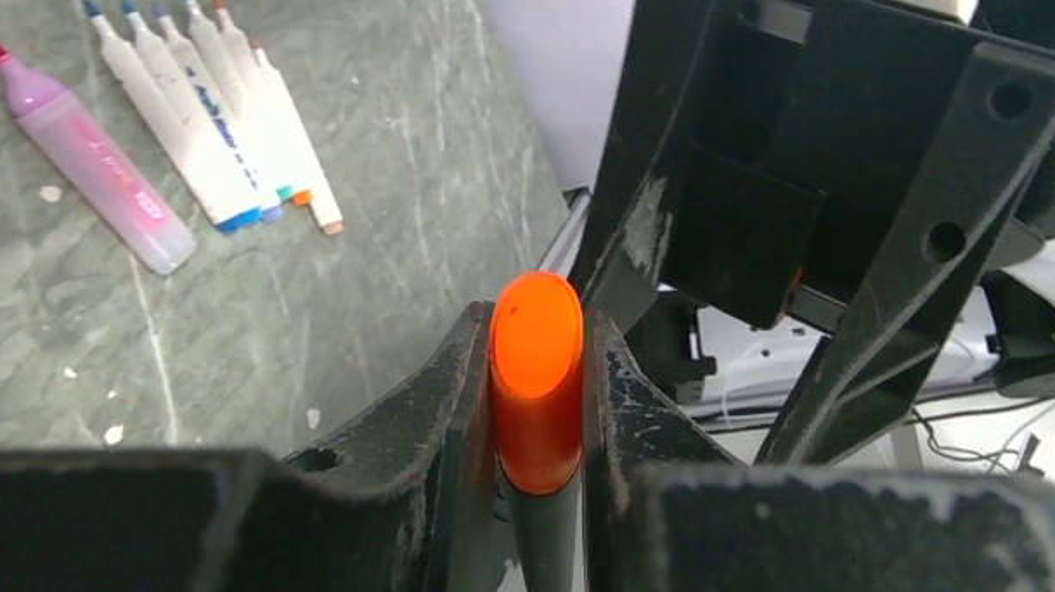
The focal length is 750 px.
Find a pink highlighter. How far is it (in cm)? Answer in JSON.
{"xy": [52, 116], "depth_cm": 27.5}
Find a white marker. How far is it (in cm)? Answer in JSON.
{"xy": [226, 203], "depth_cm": 34.7}
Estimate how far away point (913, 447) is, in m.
0.864
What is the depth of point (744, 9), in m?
0.192
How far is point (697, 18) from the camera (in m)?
0.189
